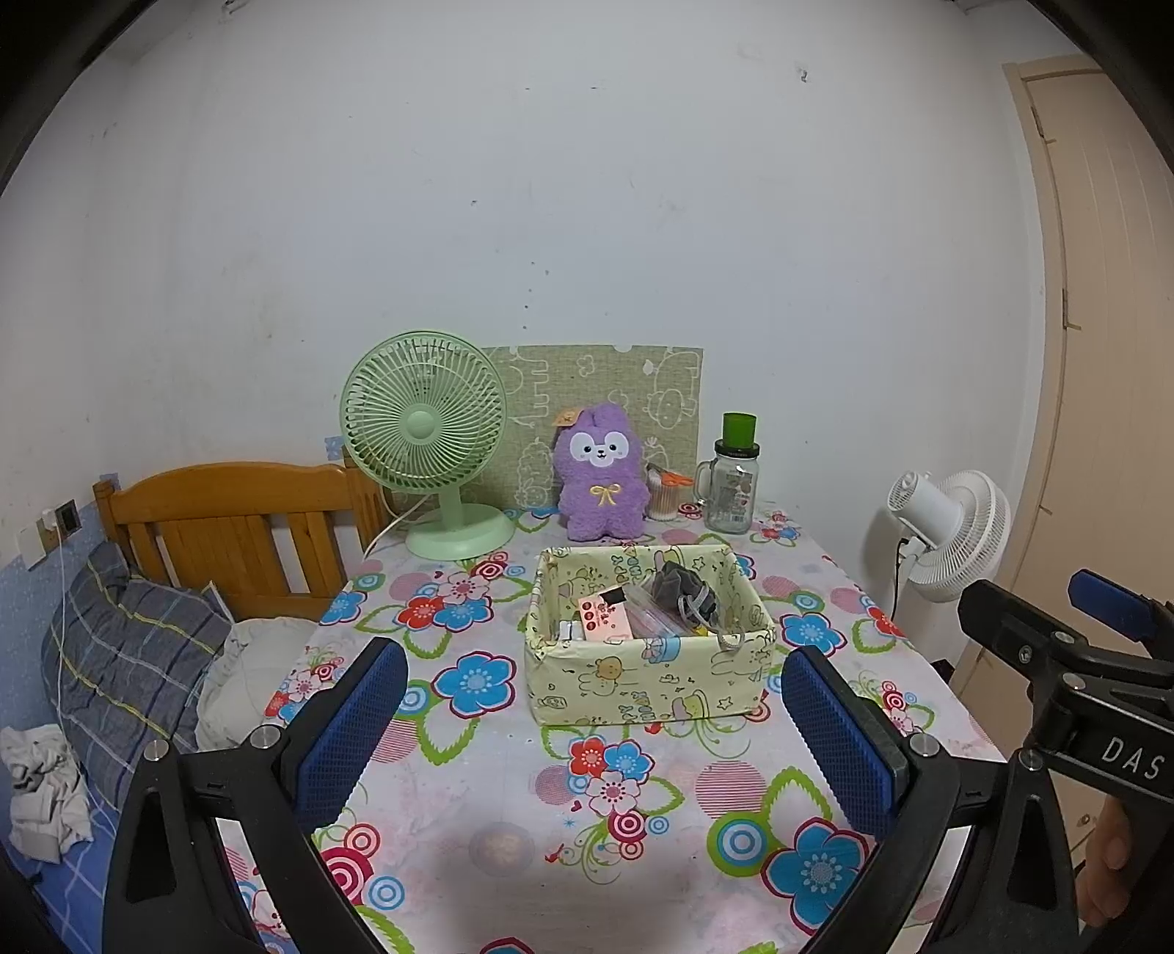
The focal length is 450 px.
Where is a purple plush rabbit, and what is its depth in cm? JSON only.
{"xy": [604, 473], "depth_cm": 67.1}
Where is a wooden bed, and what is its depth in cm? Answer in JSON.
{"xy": [228, 528], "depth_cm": 73.1}
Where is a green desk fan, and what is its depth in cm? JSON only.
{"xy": [430, 440], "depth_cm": 51.7}
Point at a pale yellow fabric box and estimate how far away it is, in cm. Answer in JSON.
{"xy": [646, 679], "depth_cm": 32.9}
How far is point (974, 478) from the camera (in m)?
0.672
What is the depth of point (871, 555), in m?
0.920
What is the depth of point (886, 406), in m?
0.779
